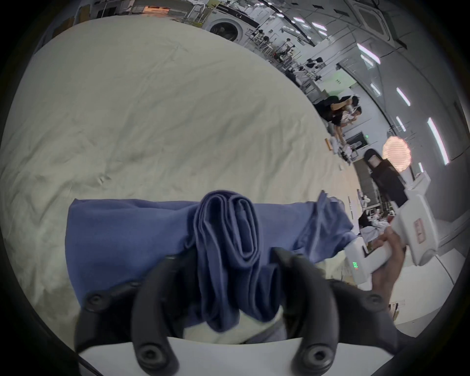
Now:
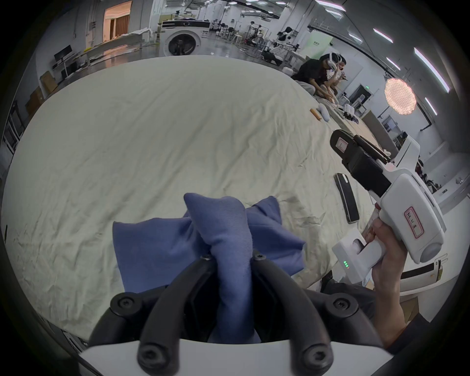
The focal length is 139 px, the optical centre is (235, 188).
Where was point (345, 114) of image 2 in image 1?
[342, 154]
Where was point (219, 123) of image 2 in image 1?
[272, 116]
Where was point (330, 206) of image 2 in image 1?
hidden
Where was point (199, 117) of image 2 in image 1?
[256, 102]
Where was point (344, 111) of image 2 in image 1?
[342, 151]
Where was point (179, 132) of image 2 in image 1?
[240, 104]
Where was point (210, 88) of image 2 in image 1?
[262, 82]
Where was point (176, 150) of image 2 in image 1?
[238, 120]
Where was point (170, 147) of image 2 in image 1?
[233, 114]
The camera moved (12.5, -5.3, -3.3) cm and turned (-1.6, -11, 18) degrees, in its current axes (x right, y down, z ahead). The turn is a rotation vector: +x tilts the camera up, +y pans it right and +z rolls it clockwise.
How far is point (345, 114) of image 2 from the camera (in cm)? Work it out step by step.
Match in image 1: (342, 154)
Lens distortion: too large to triangulate
Estimated depth ~ 127.4 cm
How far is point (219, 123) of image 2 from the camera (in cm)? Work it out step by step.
Match in image 1: (272, 116)
Lens distortion: too large to triangulate
Estimated depth ~ 31.3 cm
